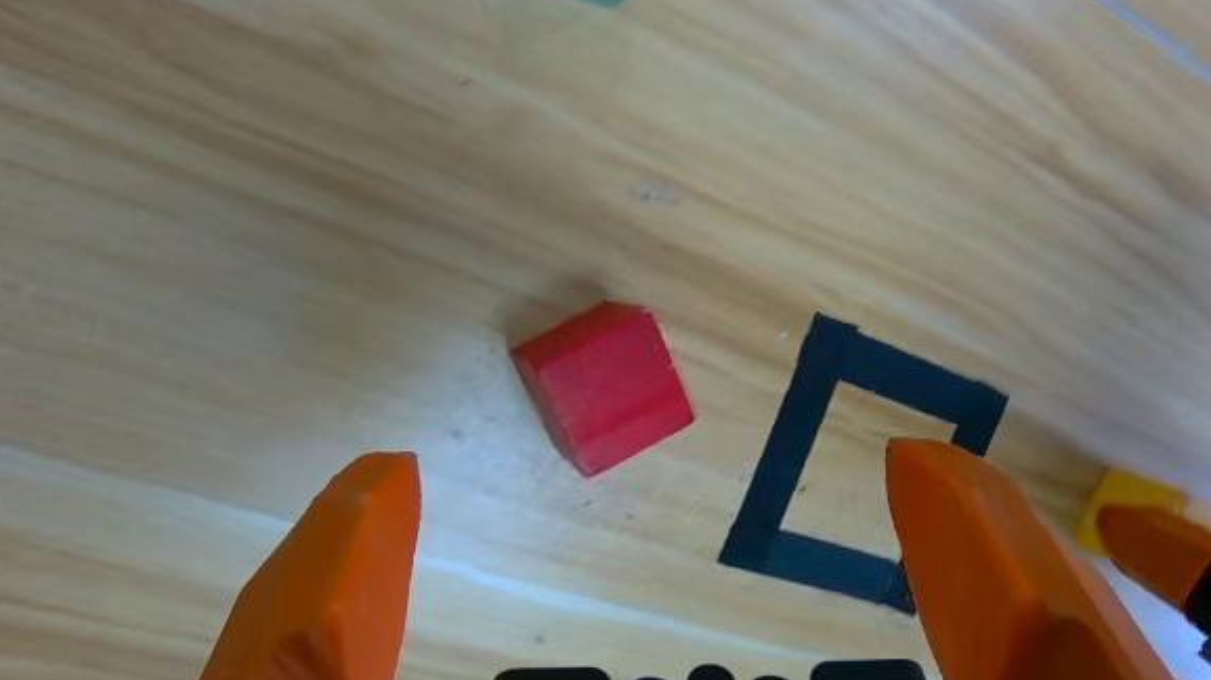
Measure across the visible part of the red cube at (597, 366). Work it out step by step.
Real span ≈ 4.9 cm
Edge pixels: (573, 318), (639, 449)
Apparent span = √((639 − 573)² + (449 − 318)²) = 147 px
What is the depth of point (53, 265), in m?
0.24
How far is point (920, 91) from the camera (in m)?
0.31
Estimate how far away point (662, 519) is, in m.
0.31
